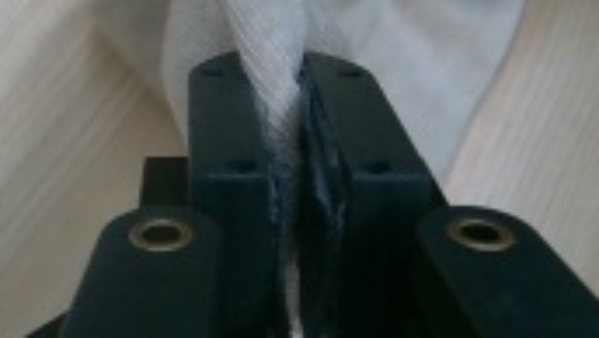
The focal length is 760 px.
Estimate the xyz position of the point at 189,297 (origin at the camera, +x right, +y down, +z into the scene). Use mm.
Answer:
(-10, 12, 68)

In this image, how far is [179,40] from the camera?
121mm

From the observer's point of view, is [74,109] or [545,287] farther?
[74,109]

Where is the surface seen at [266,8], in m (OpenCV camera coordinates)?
(-0.005, -0.025, 0.115)

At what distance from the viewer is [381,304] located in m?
0.09

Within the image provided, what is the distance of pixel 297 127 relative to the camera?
10.5 centimetres

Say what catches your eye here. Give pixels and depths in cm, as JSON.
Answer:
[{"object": "sock", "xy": [262, 1], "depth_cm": 11.5}]

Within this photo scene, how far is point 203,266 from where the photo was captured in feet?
0.24

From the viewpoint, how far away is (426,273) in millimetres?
76

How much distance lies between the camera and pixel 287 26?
0.12m

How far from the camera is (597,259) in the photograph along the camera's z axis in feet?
0.62

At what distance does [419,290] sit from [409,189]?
0.038 ft

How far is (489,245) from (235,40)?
2.15 inches

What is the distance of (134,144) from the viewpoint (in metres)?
0.16

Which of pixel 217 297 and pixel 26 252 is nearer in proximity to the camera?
pixel 217 297

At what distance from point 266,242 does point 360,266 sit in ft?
0.04

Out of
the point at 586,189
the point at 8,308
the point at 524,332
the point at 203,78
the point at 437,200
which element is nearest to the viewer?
the point at 524,332
